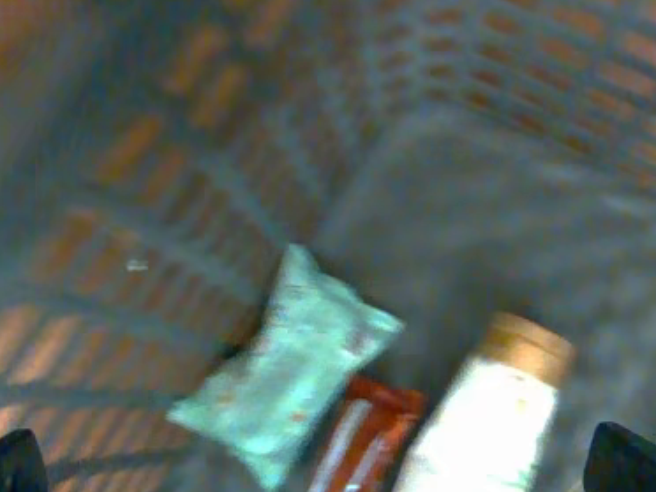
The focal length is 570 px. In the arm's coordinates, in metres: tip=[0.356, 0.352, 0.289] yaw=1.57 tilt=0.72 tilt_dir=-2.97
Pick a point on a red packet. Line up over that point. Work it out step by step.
Red packet: pixel (381, 411)
Spot straight below the gripper: (378, 420)
Gap right in the picture ≈ 0.001 m
Gap up in the picture ≈ 0.005 m
Picture right, in the arm's axes = (cos(yaw), sin(yaw)) = (cos(1.57), sin(1.57)) = (0.001, 1.000)
Picture up, in the arm's axes = (-sin(yaw), cos(yaw)) = (-1.000, 0.001)
Move = gap right × picture right + gap up × picture up = 0.001 × (0.001, 1.000) + 0.005 × (-1.000, 0.001) = (-0.005, 0.001) m
Target = tip + move = (0.356, 0.352) + (-0.005, 0.001) = (0.351, 0.353) m
Length of the move = √((-0.005)² + 0.001²) = 0.005 m
Lined up already (within 0.02 m)? 0.005 < 0.02, so yes
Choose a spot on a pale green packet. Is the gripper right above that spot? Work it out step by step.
Pale green packet: pixel (260, 402)
Spot straight below the gripper: (378, 420)
Gap right in the picture ≈ -0.065 m
Gap up in the picture ≈ 0.009 m
Picture right, in the arm's axes = (cos(yaw), sin(yaw)) = (cos(1.57), sin(1.57)) = (0.001, 1.000)
Picture up, in the arm's axes = (-sin(yaw), cos(yaw)) = (-1.000, 0.001)
Move = gap right × picture right + gap up × picture up = -0.065 × (0.001, 1.000) + 0.009 × (-1.000, 0.001) = (-0.009, -0.065) m
Target = tip + move = (0.356, 0.352) + (-0.009, -0.065) = (0.347, 0.287) m
Length of the move = √((-0.009)² + (-0.065)²) = 0.066 m
Lined up (within 0.02 m)? 0.066 ≥ 0.02, so no
